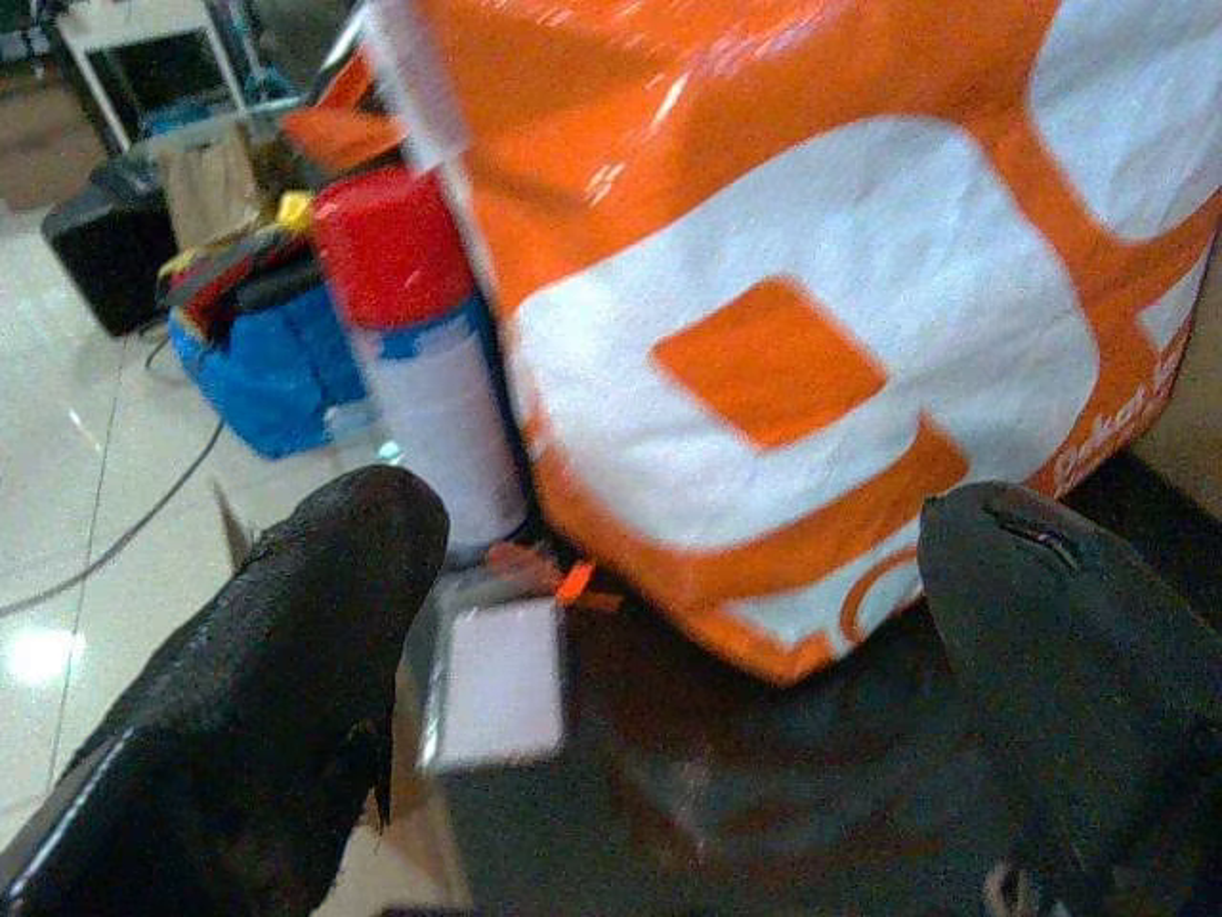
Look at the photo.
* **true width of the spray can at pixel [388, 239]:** 6 centimeters
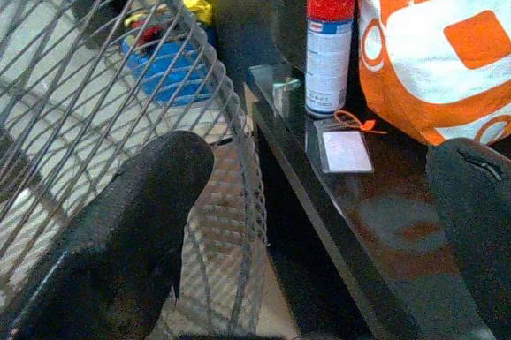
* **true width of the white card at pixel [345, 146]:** 5 centimeters
